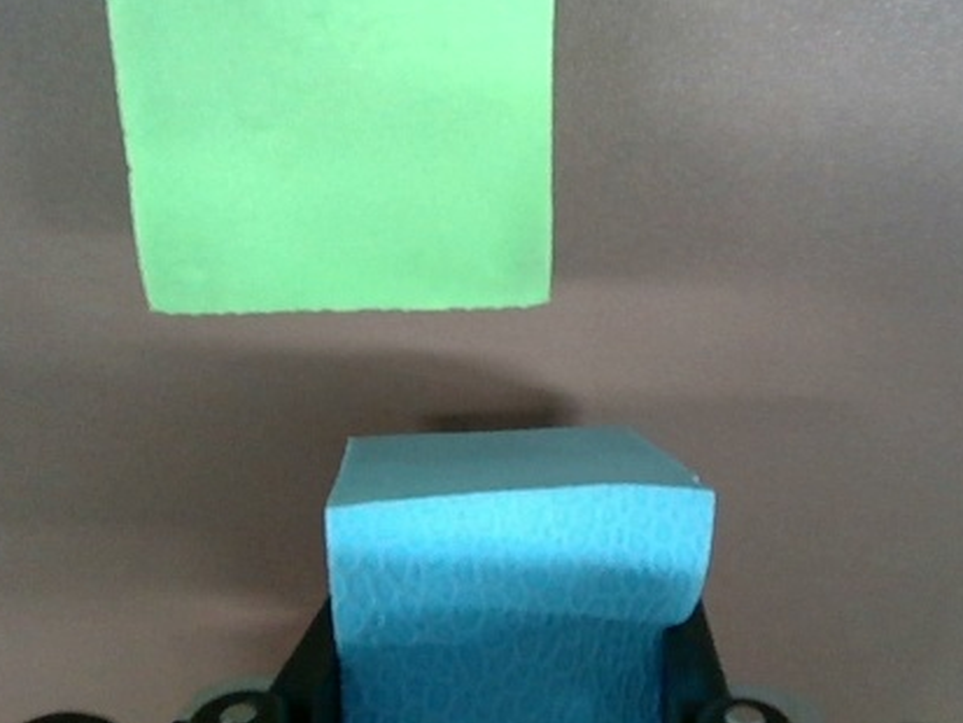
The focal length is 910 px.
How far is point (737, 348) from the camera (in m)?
0.211
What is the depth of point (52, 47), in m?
0.169
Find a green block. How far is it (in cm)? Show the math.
Pixel: (334, 57)
Edge pixels: (120, 94), (551, 94)
Size in pixels = 551 - 120 = 431 px
Physical size ≈ 5.8 cm
Distance from the camera = focal length × physical size / size in pixels = 910 × 5.8 / 431 = 12.2 cm
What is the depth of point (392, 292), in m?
0.134
